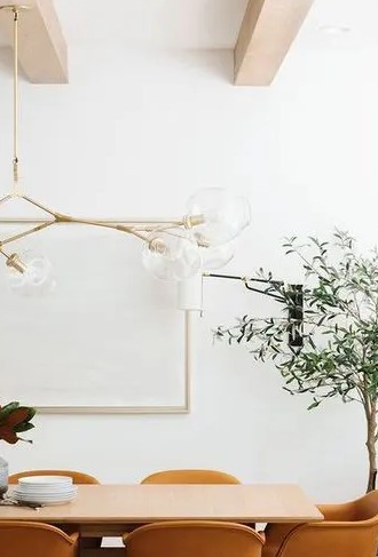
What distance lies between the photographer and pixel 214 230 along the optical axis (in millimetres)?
3765

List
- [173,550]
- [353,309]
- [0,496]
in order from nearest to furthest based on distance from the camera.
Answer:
[173,550], [0,496], [353,309]

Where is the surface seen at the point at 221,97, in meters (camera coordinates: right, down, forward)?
(0.18, -0.99, 6.38)

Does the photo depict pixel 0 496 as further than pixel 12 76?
No

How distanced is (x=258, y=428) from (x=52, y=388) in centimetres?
114

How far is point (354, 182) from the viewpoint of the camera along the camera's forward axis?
6.37m

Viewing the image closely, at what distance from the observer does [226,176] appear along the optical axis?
20.9 feet

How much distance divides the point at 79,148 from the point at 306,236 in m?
1.33

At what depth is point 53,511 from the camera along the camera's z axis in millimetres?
4281

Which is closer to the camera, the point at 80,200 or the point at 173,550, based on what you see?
the point at 173,550

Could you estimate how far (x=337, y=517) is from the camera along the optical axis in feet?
16.0

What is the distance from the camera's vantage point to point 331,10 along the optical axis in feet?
18.5

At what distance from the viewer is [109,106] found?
20.8 feet

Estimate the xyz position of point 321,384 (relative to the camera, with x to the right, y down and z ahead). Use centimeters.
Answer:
(67, 54, 585)

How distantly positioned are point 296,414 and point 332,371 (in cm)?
64

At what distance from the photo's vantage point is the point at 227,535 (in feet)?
12.9

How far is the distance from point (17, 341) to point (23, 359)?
10 cm

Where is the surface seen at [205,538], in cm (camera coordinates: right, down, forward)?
(6, 89, 393)

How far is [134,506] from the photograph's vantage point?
4426 mm

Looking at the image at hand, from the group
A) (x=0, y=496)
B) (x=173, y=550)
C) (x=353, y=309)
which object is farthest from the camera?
(x=353, y=309)

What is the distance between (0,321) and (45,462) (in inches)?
31.6

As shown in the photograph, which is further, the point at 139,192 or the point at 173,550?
the point at 139,192

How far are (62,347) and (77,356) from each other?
0.31 feet
